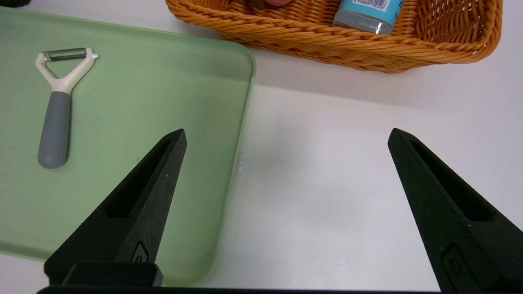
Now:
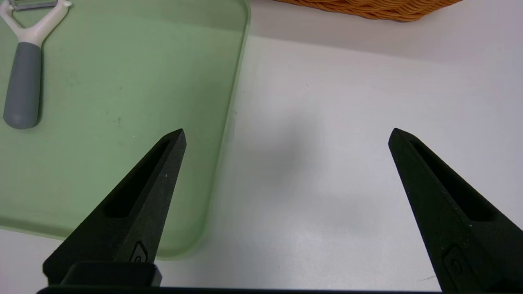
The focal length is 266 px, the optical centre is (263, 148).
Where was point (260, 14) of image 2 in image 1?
[264, 67]
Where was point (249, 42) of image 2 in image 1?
[254, 90]
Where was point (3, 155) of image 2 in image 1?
[34, 192]
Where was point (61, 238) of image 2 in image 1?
hidden
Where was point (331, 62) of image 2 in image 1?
[327, 109]
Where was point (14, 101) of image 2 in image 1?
[47, 144]
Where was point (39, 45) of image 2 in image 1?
[69, 92]
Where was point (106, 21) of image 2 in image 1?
[127, 71]
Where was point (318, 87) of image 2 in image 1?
[316, 132]
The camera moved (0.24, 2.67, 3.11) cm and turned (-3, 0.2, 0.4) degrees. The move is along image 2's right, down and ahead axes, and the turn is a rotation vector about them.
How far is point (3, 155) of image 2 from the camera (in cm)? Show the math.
Same point in image 1: (34, 192)
Lens distortion: small
Without the rotation = (34, 192) rotated by (3, -0.2, -0.4) degrees = (34, 179)
Shift in x = 34 - 3 = 31 px
Pixels from centre = 34 - 263 = -229 px
Depth = (focal length × move right - pixels from centre × move ahead) / shift = (266 × 0.24 - (-229) × 3.11) / 31 = (63.84 - (-712.19)) / 31 = 776.03 / 31 = 25.0 cm
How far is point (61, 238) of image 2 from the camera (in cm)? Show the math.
Same point in image 1: hidden, so can't triangulate
Estimated depth ≈ 23.3 cm
